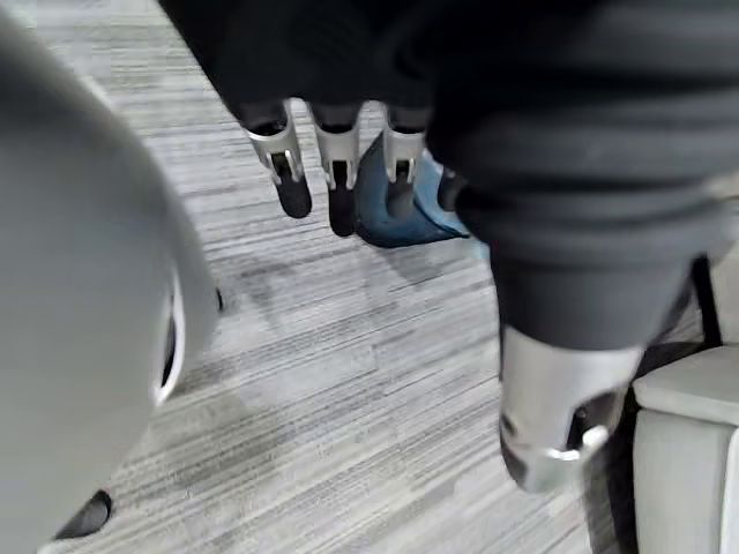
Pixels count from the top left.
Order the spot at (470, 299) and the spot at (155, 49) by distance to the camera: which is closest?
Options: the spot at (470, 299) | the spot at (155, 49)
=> the spot at (155, 49)
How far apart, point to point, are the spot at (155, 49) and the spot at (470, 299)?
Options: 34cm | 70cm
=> 70cm
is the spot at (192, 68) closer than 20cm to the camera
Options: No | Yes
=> No
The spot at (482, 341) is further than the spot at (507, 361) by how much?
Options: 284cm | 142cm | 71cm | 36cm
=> 71cm
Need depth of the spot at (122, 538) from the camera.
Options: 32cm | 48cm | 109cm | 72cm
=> 48cm
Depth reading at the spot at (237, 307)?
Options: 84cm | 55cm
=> 55cm
